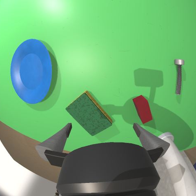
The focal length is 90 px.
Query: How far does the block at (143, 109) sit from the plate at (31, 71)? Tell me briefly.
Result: Measured point to point, the plate at (31, 71) and the block at (143, 109) are 335 mm apart.
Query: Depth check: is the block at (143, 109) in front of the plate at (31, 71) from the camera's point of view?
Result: Yes.
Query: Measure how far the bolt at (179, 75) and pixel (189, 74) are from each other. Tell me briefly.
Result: The real-world distance between the bolt at (179, 75) and pixel (189, 74) is approximately 74 mm.
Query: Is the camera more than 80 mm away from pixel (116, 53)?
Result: Yes.
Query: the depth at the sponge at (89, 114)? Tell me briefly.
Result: Along the camera's viewing axis, the sponge at (89, 114) is 230 mm out.
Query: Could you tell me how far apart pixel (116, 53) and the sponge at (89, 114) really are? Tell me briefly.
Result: The segment joining pixel (116, 53) and the sponge at (89, 114) has a length of 166 mm.
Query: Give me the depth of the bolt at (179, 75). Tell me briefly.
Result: In this image, the depth of the bolt at (179, 75) is roughly 178 mm.
